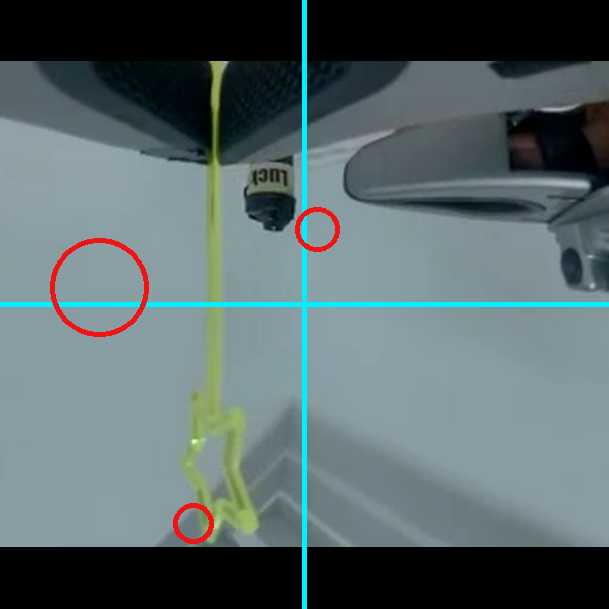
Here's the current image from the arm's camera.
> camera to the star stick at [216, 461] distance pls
77.1 cm
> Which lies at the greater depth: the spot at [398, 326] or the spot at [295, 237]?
The spot at [295, 237]
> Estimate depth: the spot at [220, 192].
66.8 cm
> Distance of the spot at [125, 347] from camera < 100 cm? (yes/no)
Yes
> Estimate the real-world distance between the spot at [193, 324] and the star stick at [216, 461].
40.1 cm
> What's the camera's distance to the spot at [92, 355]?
50.7 cm
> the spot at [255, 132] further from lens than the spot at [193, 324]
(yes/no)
No
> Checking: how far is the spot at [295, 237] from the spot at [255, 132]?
78.6 cm
